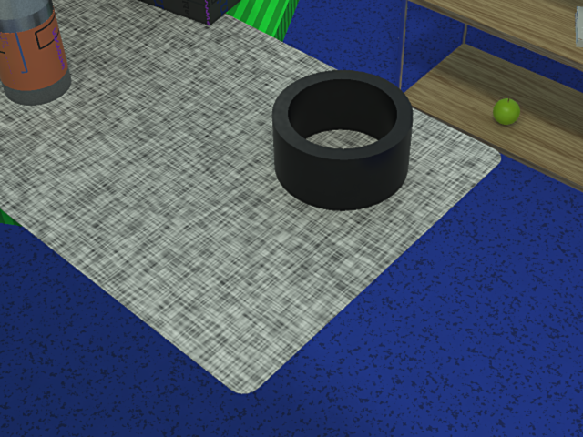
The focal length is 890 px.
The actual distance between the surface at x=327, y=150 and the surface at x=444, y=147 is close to 11.5 centimeters.
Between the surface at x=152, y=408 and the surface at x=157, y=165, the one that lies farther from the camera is the surface at x=152, y=408.
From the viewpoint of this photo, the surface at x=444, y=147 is 66.2 centimeters away.
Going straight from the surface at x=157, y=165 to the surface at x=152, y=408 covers 103.2 centimeters.
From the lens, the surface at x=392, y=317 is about 173.4 centimeters away.
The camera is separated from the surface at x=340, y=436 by 155.5 centimeters.
